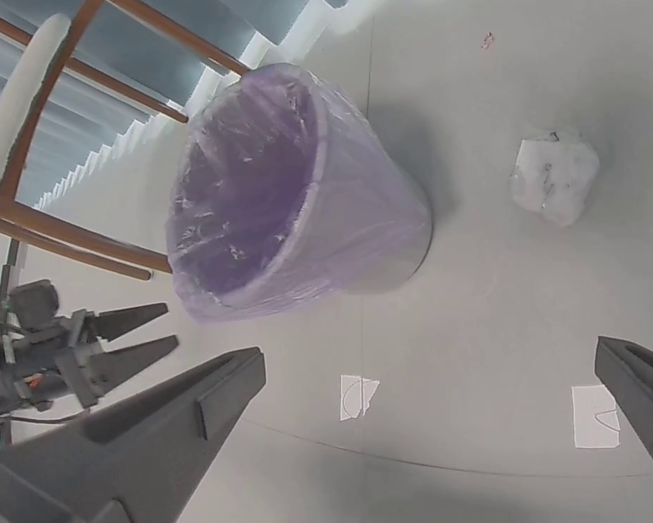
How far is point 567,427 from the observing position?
0.32 meters

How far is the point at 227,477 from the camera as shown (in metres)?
0.66

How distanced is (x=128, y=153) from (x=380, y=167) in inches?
49.76

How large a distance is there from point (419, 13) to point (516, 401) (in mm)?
605

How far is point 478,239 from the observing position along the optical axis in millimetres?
411

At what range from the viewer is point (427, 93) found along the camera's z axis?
0.49 meters

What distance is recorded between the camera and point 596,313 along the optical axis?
0.31m

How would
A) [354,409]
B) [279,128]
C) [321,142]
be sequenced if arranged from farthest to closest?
[354,409] > [279,128] > [321,142]

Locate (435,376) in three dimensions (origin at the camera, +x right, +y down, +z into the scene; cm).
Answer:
(12.4, 14.0, 42.7)

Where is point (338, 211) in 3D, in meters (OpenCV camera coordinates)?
(0.008, -0.037, 0.278)

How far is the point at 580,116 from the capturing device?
1.099 feet

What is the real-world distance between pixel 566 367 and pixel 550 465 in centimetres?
11.0

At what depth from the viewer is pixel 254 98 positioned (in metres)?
0.35

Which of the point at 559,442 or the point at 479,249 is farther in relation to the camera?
the point at 479,249

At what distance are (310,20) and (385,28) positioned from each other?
24.3cm

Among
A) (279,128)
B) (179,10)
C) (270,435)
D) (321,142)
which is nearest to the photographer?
(321,142)

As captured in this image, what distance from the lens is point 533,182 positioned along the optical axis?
12.09 inches

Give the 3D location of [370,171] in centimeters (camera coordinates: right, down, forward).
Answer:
(3.5, -7.3, 29.4)

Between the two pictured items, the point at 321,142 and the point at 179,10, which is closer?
the point at 321,142

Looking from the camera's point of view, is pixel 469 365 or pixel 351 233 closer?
pixel 351 233

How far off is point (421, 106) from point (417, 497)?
52.7 cm

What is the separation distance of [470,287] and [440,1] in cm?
47.6

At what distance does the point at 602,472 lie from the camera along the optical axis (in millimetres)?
290
